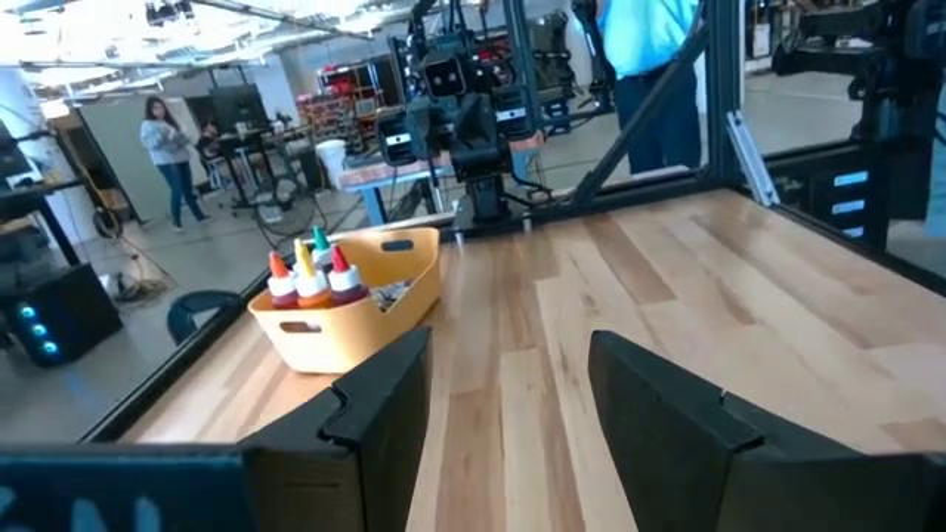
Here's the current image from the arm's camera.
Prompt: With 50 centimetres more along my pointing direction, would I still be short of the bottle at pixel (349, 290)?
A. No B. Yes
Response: A

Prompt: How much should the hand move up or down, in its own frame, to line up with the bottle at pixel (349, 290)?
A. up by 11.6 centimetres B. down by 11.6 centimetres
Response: B

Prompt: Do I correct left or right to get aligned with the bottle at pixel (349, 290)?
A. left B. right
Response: A

